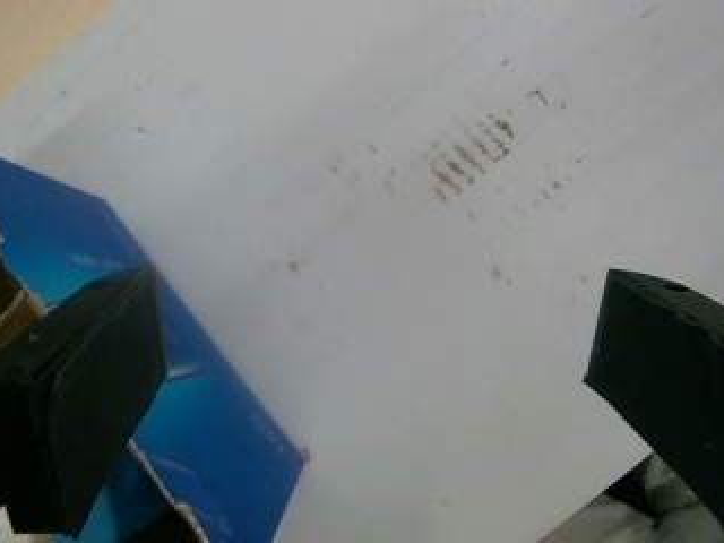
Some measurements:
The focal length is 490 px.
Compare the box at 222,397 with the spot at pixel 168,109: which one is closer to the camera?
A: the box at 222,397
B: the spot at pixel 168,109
A
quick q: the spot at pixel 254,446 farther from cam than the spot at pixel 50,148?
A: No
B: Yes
A
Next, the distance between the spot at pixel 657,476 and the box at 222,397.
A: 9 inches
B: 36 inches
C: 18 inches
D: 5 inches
C
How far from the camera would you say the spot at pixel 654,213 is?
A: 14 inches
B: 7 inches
A
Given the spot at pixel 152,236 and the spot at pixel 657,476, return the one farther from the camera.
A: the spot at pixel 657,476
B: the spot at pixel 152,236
A
